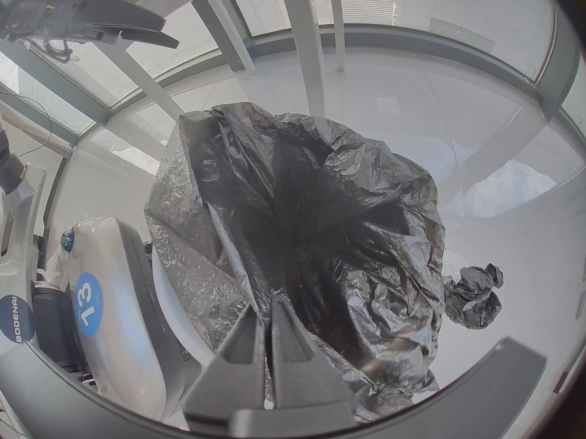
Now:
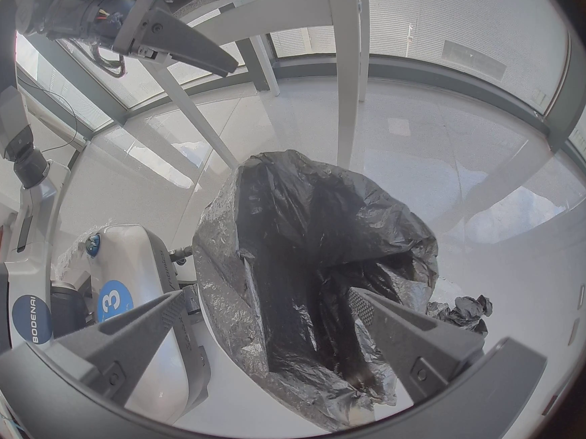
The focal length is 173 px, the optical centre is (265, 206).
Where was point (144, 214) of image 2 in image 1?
[129, 210]
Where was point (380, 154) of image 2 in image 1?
[364, 120]
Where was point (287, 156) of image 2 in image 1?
[241, 109]
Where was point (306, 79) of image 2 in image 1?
[282, 55]
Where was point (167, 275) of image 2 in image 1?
[138, 264]
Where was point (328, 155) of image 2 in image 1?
hidden
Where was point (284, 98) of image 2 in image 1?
[262, 76]
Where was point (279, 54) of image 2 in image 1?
[254, 32]
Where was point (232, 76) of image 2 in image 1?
[205, 60]
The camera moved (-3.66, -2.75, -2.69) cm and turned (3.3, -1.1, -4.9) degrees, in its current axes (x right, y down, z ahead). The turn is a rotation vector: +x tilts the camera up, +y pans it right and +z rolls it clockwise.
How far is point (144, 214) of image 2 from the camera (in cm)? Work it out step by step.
In image 1: (129, 210)
Lens distortion: too large to triangulate
Depth: about 60.2 cm
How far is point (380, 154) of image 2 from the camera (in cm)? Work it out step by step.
In image 1: (364, 120)
Lens distortion: too large to triangulate
Depth: about 37.6 cm
